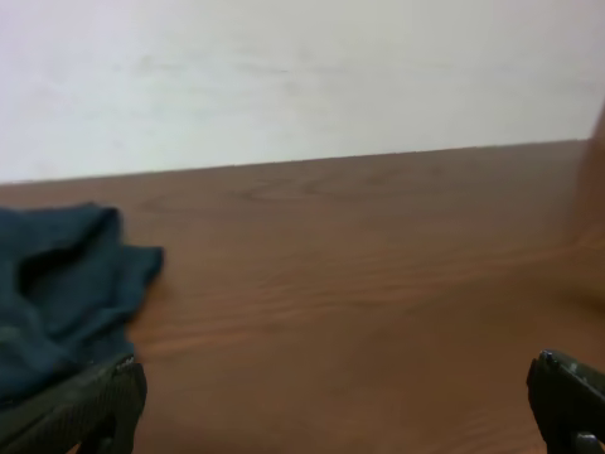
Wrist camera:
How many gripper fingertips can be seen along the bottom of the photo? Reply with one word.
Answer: Two
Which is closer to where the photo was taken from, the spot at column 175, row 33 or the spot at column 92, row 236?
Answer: spot at column 92, row 236
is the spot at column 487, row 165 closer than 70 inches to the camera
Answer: Yes.
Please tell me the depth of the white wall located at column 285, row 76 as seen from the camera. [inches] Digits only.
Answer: 23.6
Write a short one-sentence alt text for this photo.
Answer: A wrist-camera view of a brown wooden surface with a dark blue cloth at the left and a pale wall behind.
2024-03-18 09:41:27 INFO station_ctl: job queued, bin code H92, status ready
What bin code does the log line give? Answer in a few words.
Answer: H92
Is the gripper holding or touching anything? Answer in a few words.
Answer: No, nothing visible
